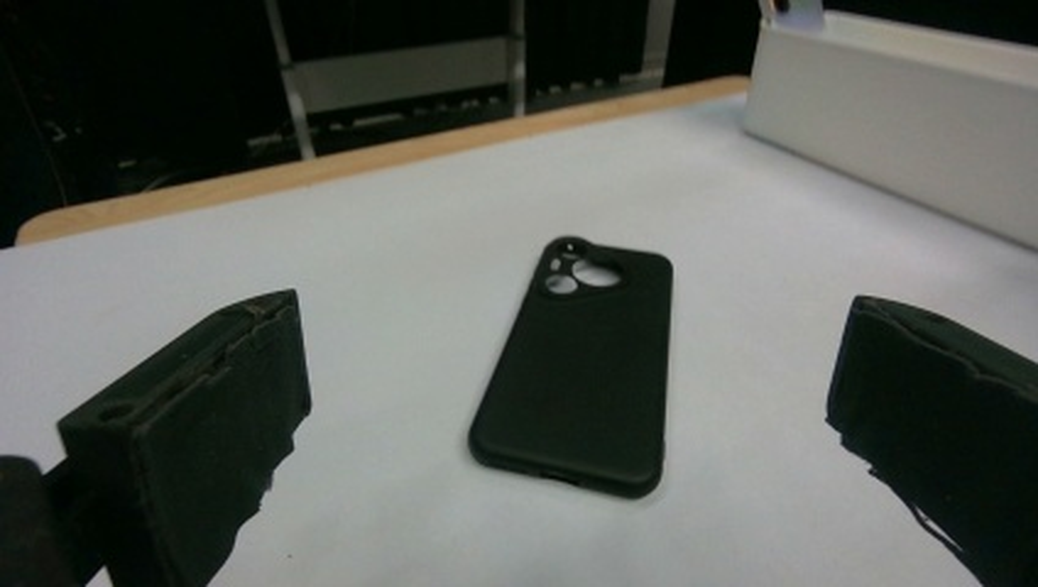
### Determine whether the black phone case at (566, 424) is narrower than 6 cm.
Nope.

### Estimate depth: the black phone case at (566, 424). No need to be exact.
22 cm.

